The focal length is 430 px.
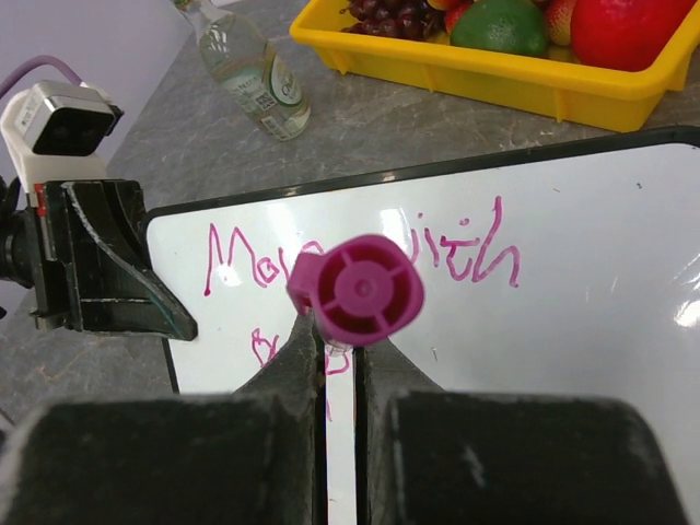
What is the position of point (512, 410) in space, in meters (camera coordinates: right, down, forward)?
(0.013, 0.012, 0.034)

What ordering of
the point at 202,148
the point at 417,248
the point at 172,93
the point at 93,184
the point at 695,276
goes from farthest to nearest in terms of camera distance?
the point at 172,93 > the point at 202,148 > the point at 93,184 > the point at 417,248 > the point at 695,276

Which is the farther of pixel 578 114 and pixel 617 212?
pixel 578 114

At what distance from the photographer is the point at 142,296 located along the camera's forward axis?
272mm

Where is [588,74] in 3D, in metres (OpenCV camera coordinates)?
(0.150, -0.117, 0.264)

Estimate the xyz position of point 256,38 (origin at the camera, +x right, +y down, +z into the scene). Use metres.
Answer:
(-0.086, -0.212, 0.401)

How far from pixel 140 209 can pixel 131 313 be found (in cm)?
7.8

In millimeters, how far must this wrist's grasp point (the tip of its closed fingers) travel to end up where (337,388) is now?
89

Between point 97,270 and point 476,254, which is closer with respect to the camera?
point 476,254

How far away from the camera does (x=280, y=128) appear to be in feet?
1.507

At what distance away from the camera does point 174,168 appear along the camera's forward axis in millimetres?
574

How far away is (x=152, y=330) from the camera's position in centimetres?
27.3

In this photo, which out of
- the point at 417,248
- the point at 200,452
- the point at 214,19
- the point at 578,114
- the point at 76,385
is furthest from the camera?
the point at 76,385

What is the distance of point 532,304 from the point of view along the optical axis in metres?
0.170

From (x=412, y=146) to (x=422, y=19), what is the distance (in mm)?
133

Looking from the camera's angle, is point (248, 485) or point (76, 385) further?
point (76, 385)

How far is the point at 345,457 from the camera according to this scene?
0.230 m

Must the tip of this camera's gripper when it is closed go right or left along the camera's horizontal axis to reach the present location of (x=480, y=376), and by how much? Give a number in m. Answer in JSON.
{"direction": "right", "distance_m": 0.060}

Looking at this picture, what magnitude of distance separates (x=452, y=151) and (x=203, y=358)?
258 mm

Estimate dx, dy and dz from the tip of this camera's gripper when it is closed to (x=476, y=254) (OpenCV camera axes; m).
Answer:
(0.055, -0.022, 0.028)

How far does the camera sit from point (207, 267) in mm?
253

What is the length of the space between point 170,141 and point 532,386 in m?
0.595

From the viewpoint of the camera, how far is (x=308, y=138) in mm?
466

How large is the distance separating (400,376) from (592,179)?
0.113m

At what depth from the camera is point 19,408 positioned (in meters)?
0.500

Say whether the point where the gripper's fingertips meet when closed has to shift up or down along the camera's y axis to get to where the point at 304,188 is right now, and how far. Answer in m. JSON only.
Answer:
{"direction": "up", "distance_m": 0.055}

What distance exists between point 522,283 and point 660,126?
8.49 inches
